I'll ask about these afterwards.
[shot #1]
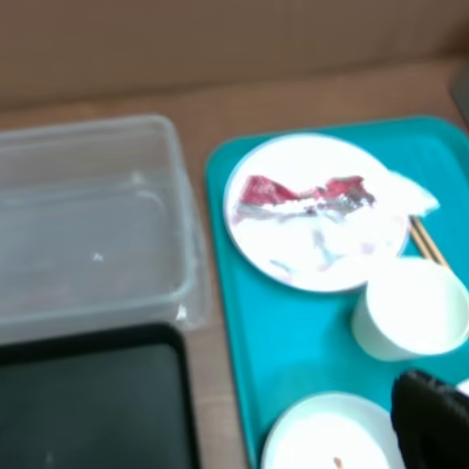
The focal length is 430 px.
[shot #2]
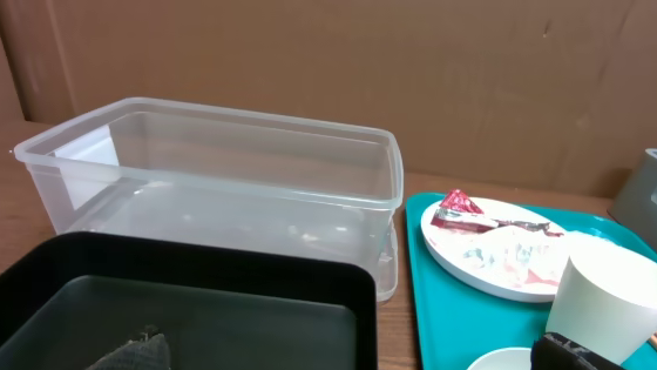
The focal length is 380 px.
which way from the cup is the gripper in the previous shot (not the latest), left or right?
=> left
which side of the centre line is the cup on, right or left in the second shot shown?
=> right
